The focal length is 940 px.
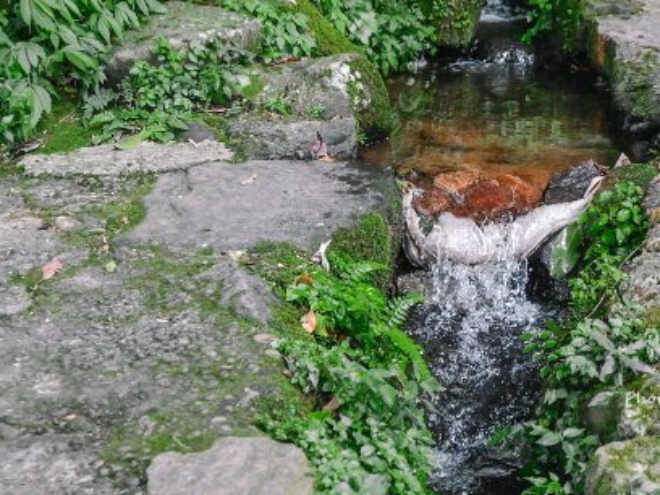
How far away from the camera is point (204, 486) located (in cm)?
303

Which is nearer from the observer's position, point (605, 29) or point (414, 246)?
point (414, 246)

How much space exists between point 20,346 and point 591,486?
2203mm

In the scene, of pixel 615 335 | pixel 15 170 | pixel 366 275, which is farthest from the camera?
pixel 15 170

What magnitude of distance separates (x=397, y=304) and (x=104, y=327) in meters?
1.35

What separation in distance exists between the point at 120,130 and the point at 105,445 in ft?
9.41

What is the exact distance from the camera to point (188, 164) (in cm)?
537

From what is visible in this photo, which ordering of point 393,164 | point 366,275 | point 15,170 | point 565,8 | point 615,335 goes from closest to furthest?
point 615,335 < point 366,275 < point 15,170 < point 393,164 < point 565,8

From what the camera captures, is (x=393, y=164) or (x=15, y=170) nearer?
(x=15, y=170)

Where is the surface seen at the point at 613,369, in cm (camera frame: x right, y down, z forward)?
(110, 47, 360)

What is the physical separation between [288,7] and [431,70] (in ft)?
6.82

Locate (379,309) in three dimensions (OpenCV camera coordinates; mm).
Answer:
(228, 286, 4343)

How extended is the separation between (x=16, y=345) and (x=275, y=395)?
1.07 meters

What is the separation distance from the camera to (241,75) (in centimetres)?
617

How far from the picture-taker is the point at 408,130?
7048mm

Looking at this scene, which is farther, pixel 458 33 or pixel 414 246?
pixel 458 33

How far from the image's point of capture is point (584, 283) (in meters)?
4.46

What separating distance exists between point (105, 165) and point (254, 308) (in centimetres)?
181

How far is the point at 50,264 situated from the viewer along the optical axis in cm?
434

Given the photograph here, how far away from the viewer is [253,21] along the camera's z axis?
6.36 meters

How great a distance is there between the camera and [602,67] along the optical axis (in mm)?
7195

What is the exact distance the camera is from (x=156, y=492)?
9.93 feet

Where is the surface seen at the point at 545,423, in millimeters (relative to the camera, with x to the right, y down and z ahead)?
(881, 717, 3821)
